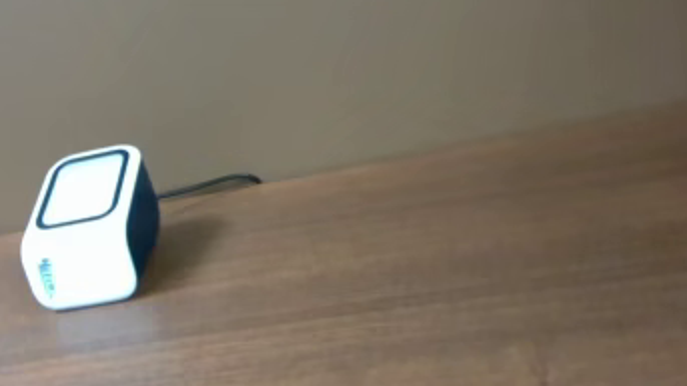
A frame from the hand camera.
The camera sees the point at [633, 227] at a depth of 17.7 inches.
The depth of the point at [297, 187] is 24.6 inches.
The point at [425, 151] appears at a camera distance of 25.0 inches.
